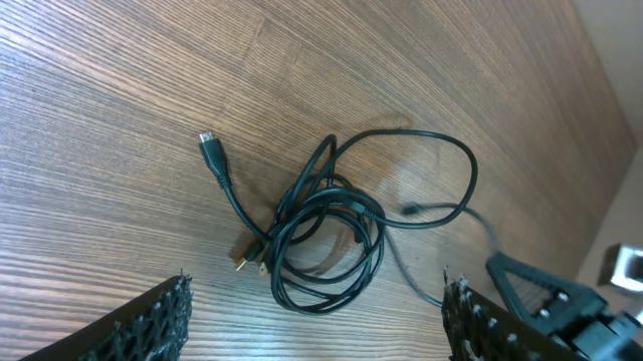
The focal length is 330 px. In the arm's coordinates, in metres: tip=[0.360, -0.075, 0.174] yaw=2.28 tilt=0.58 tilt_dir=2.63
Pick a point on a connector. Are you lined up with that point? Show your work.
Connector: at (211, 145)
Spot straight below the gripper: (193, 168)
Error right in the image ≈ 0.014 m
Error up in the image ≈ 0.017 m
Image right, in the arm's axes = (cos(yaw), sin(yaw)) = (cos(2.28), sin(2.28)) = (-0.651, 0.759)
Image up, in the arm's axes = (-sin(yaw), cos(yaw)) = (-0.759, -0.651)
Move = error right × image right + error up × image up = 0.014 × (-0.651, 0.759) + 0.017 × (-0.759, -0.651) = (-0.022, 0.000) m
Target = tip + move = (0.360, -0.075) + (-0.022, 0.000) = (0.338, -0.075) m
Length of the move = √((-0.022)² + 0.000²) = 0.022 m
Lined up (within 0.02 m)? 0.022 ≥ 0.02, so no
